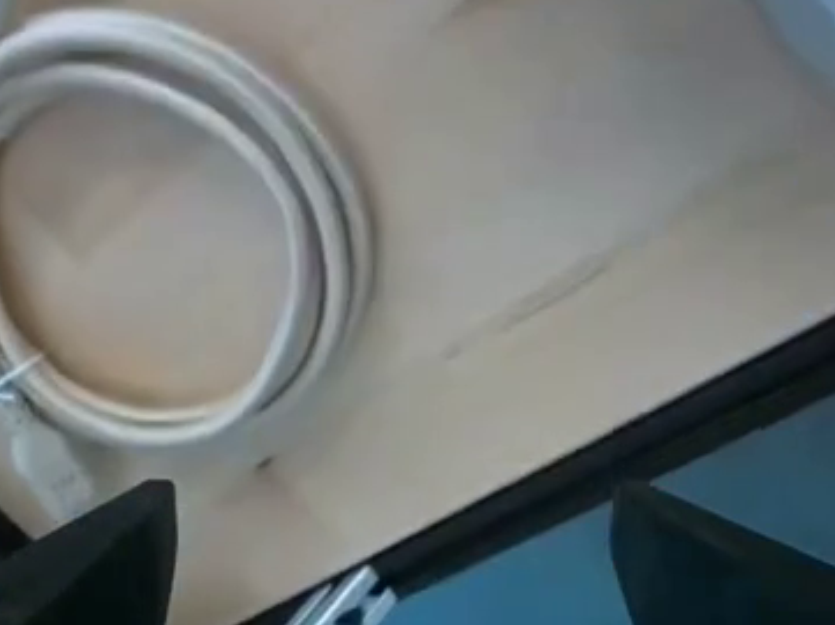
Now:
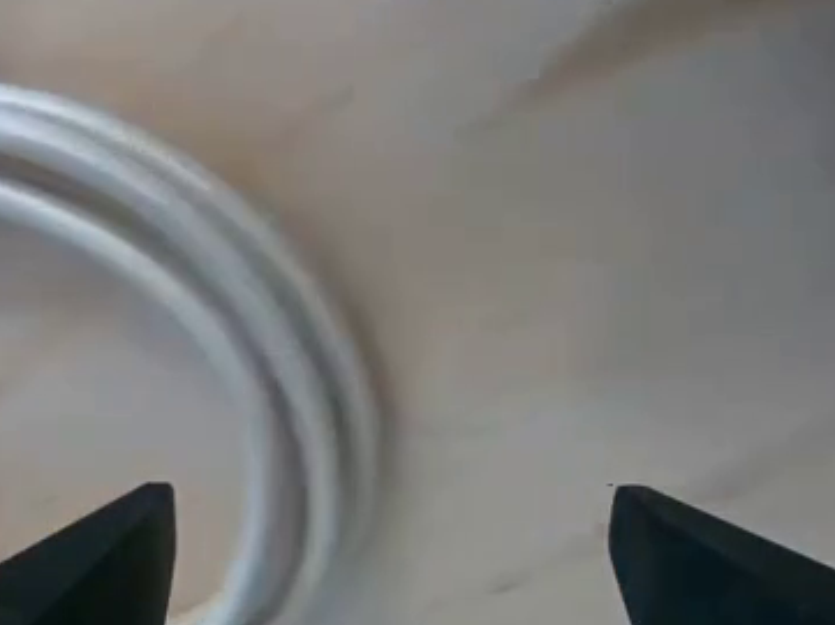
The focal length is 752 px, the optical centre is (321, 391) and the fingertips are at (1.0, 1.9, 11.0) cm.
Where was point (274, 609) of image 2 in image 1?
[296, 378]
